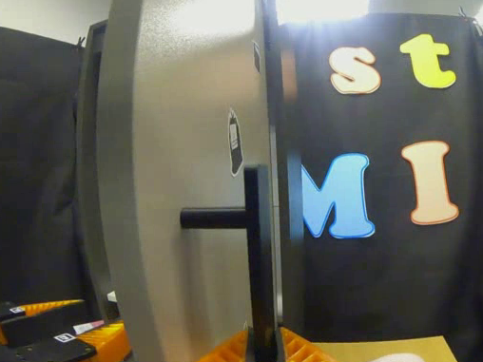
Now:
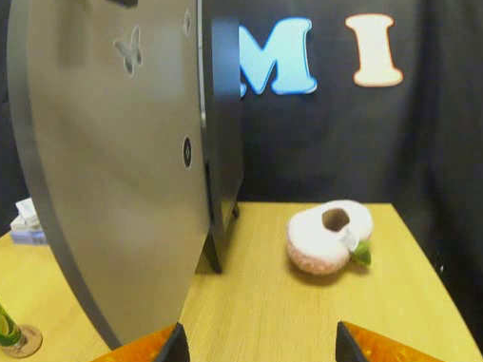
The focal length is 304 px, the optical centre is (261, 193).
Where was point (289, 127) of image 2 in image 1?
[347, 269]
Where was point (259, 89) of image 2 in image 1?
[317, 233]
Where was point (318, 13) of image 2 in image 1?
[373, 144]
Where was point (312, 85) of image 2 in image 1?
[370, 230]
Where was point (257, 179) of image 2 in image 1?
[316, 320]
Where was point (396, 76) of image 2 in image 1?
[452, 211]
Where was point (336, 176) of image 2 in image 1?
[391, 314]
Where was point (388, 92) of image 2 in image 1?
[444, 228]
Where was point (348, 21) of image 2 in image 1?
[404, 151]
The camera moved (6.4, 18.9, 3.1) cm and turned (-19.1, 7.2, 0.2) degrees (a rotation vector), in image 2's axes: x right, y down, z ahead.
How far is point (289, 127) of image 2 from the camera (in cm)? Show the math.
Match in image 1: (347, 269)
Lens distortion: too large to triangulate
Depth ≈ 91.9 cm
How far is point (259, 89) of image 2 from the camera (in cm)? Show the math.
Match in image 1: (317, 233)
Lens distortion: too large to triangulate
Depth ≈ 90.2 cm
